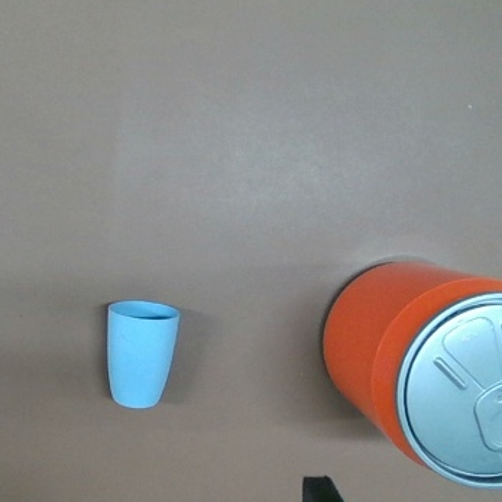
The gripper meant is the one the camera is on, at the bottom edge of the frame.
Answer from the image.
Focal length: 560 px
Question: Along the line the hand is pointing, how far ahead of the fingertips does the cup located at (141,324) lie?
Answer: Around 41.7 cm

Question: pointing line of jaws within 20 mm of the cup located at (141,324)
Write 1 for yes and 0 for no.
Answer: 0

